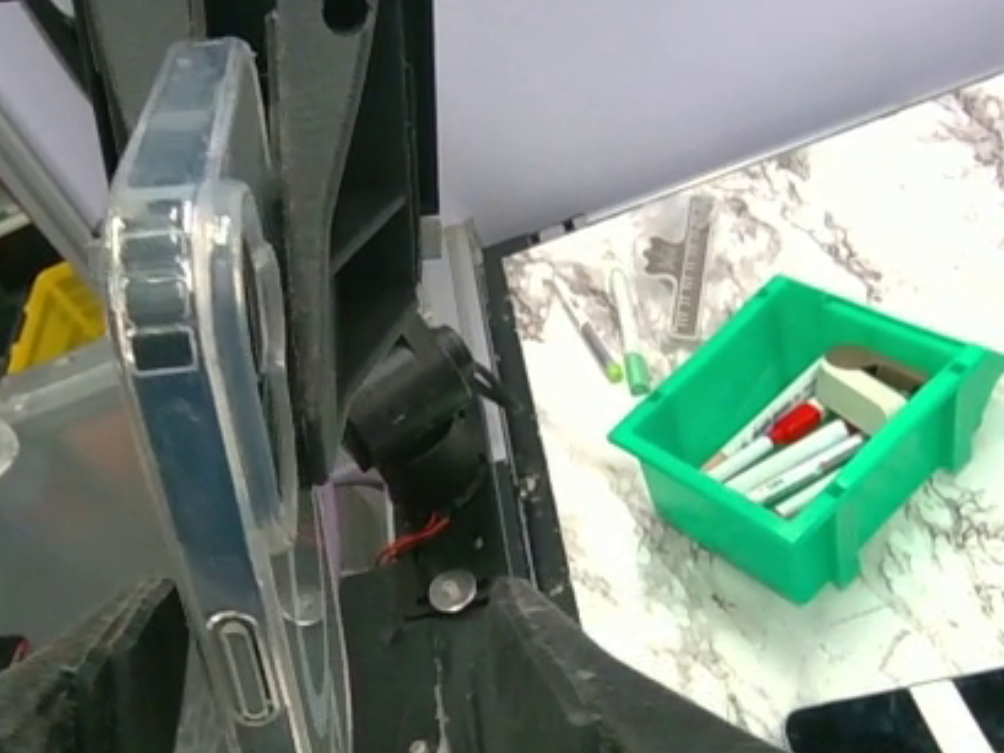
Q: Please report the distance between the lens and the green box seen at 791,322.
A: 551 mm.
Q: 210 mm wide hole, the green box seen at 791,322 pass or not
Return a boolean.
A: True
